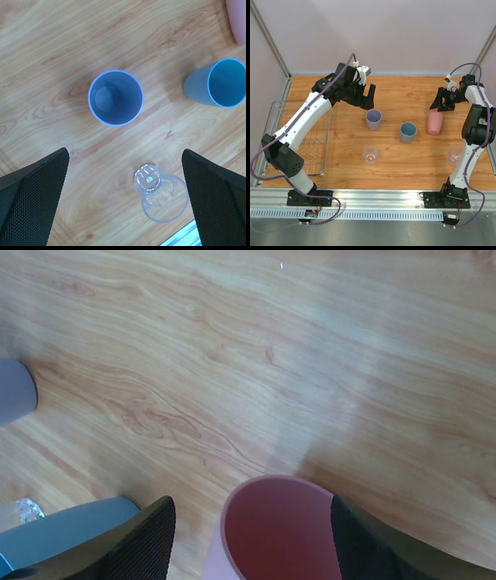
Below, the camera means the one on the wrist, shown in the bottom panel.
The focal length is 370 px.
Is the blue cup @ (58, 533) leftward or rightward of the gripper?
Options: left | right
left
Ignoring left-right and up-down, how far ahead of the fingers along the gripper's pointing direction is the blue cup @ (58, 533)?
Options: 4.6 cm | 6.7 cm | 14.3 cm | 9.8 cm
4.6 cm
